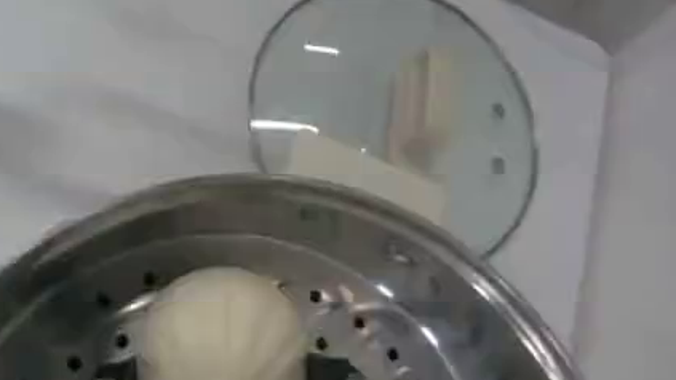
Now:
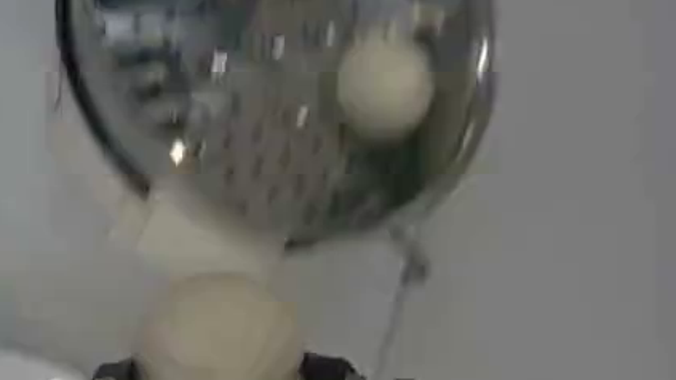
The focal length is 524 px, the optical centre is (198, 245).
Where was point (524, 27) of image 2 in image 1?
[672, 295]
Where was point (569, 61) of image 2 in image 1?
out of view
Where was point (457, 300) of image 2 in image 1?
out of view
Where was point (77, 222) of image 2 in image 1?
out of view
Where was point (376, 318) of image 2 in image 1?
out of view
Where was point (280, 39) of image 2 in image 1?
out of view
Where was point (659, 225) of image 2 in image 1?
out of view
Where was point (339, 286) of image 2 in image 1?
out of view
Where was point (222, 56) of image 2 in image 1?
out of view
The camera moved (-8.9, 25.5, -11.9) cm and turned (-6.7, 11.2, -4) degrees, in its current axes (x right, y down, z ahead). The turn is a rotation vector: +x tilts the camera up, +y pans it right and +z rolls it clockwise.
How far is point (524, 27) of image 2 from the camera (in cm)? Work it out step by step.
Same point in image 1: (672, 295)
Lens distortion: too large to triangulate
Depth by eye ≈ 58.1 cm
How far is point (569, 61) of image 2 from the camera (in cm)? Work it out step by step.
Same point in image 1: out of view, so can't triangulate
Depth by eye ≈ 53.3 cm
